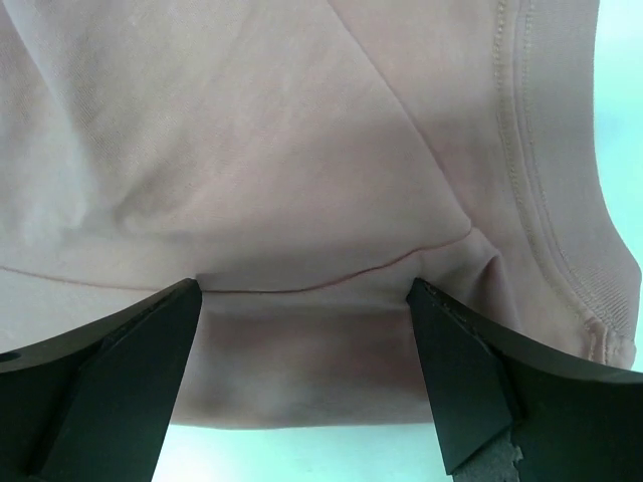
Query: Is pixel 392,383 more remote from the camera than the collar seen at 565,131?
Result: Yes
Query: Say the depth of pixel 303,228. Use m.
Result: Pixel 303,228 sits about 0.136 metres away.
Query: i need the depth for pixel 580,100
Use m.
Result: It's 0.124 metres away.
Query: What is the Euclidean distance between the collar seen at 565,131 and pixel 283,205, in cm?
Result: roughly 9.6 centimetres
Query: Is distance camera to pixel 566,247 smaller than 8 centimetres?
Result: No
